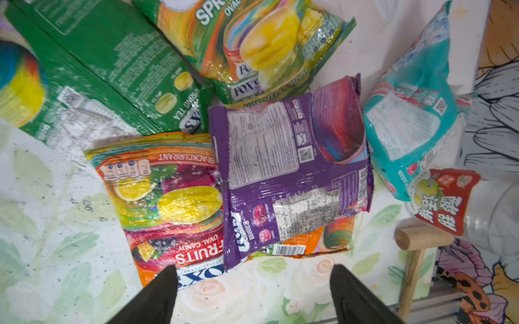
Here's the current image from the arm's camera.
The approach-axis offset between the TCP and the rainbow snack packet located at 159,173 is 6.1 cm.
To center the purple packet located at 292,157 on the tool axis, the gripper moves 2.9 cm right and 3.1 cm up.
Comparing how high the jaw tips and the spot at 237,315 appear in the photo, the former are higher.
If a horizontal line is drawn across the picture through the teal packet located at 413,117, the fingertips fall below it.
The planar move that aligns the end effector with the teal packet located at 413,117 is 15.5 cm right and 5.1 cm up.
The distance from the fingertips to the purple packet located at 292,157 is 8.3 cm.
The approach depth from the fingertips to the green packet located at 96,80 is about 8.0 cm.
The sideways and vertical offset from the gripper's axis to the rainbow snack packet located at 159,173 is 7.4 cm left and 2.3 cm up.
